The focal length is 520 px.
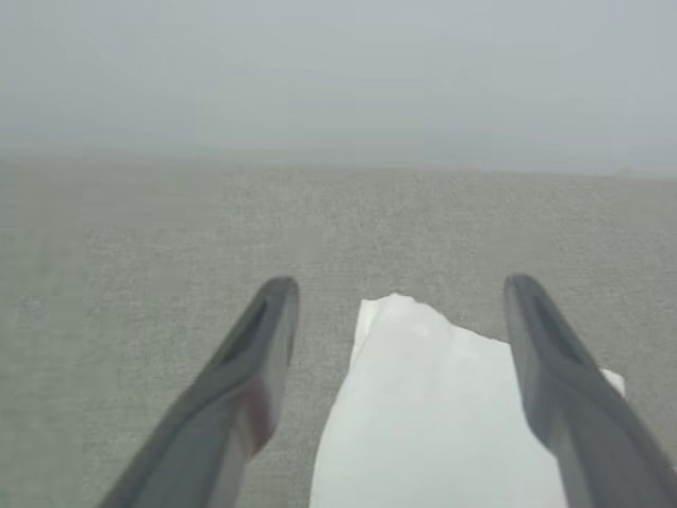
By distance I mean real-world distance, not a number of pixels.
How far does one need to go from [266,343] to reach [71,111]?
19.54 inches

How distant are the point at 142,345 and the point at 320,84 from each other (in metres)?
0.320

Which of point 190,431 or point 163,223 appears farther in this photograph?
point 163,223

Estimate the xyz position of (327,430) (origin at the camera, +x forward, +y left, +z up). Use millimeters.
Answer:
(224, 4, -75)

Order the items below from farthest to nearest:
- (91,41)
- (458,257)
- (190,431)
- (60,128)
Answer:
(60,128), (91,41), (458,257), (190,431)

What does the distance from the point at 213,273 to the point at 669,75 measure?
50.6cm

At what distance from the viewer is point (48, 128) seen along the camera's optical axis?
0.516 meters

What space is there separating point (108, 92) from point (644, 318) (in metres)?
0.470

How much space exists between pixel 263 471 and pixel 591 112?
499 millimetres

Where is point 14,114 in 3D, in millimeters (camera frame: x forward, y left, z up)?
(506, 287, 125)

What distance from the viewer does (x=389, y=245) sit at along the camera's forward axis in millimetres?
315

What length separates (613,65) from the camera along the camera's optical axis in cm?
49.3

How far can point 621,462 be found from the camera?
0.062 m

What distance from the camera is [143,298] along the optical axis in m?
0.276

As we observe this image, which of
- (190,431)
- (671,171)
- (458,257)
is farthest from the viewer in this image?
(671,171)

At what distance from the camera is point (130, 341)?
256 mm

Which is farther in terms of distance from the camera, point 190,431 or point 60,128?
point 60,128

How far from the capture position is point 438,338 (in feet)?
0.836

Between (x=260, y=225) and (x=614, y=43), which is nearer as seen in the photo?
(x=260, y=225)

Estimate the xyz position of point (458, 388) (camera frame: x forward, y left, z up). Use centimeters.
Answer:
(23.8, -5.5, -6.2)

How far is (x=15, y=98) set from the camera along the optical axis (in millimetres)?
496

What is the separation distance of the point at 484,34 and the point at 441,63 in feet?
0.156

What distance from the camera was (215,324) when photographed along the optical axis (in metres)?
0.265
